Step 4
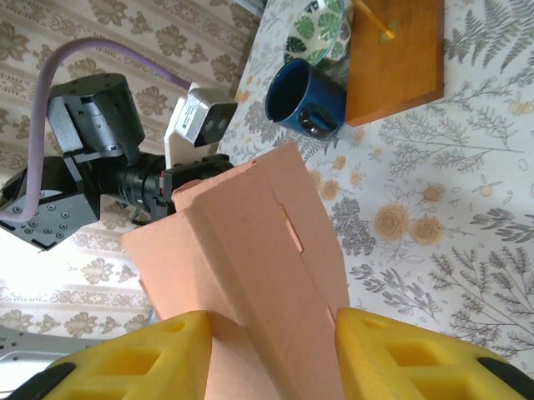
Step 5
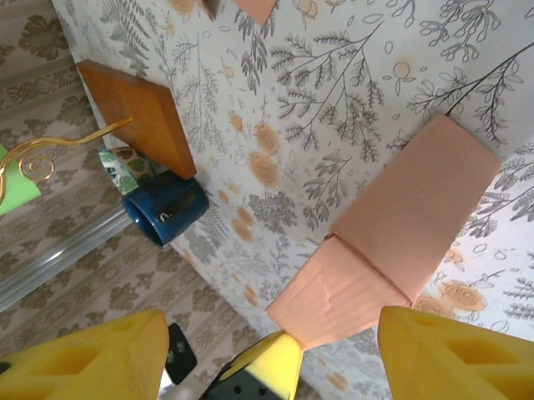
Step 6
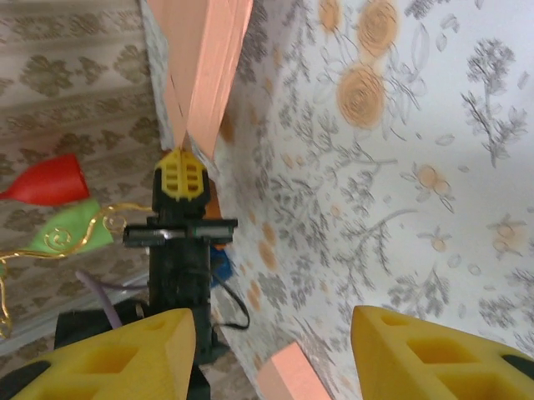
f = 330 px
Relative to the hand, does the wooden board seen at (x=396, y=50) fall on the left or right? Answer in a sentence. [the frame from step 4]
For alignment with the wooden board seen at (x=396, y=50), the direction of travel is right.

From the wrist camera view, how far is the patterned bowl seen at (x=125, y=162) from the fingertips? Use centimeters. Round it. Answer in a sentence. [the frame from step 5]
Measured at the fingertips, my distance to the patterned bowl seen at (x=125, y=162) is 44 cm.

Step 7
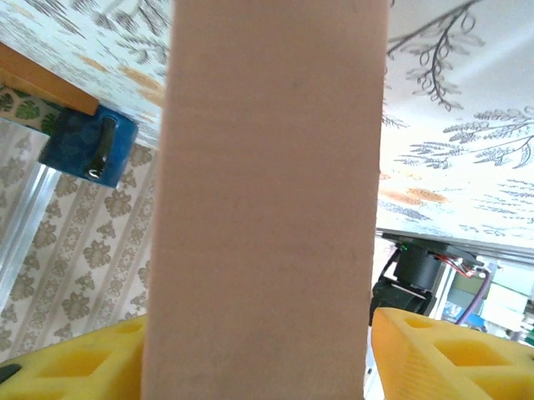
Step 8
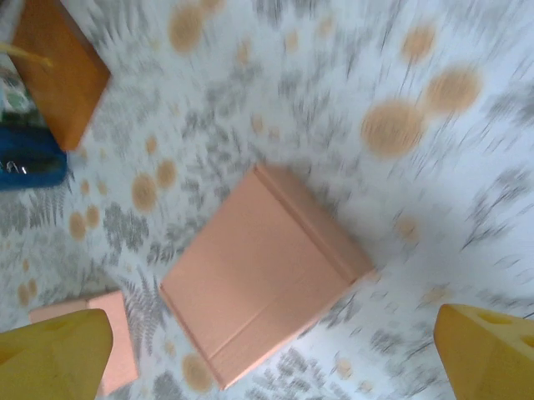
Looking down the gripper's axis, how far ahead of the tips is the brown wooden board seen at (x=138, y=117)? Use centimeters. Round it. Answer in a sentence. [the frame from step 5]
Counting only the direction the gripper points, the brown wooden board seen at (x=138, y=117) is ahead of the jaw tips by 36 cm.

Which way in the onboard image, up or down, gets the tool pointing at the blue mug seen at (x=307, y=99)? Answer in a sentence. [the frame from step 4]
Judging by the wrist camera, the tool tip reaches alignment with the blue mug seen at (x=307, y=99) by moving up.

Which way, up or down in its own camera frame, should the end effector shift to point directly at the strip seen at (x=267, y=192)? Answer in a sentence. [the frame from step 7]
Pointing the TCP at the strip seen at (x=267, y=192) means moving it in the image up.

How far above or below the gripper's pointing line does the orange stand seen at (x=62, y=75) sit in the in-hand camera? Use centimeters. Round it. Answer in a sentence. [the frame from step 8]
The gripper's vertical error to the orange stand seen at (x=62, y=75), expressed in its own frame, is 4 cm up.

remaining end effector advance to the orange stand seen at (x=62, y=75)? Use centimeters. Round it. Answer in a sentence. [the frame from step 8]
Projected onto the approach axis, the distance from the fingertips to the orange stand seen at (x=62, y=75) comes to 36 cm.

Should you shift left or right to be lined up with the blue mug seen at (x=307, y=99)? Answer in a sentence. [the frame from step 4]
With respect to the fingers, the blue mug seen at (x=307, y=99) is located on the right.

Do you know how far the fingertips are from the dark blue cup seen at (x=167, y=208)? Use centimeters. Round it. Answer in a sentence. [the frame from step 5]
The gap from the gripper tips to the dark blue cup seen at (x=167, y=208) is around 34 cm.

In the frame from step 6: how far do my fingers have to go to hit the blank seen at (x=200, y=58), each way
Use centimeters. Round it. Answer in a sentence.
The move that takes the tool tip to the blank seen at (x=200, y=58), in its own frame, is 5 cm to the left, 6 cm up and 20 cm forward.

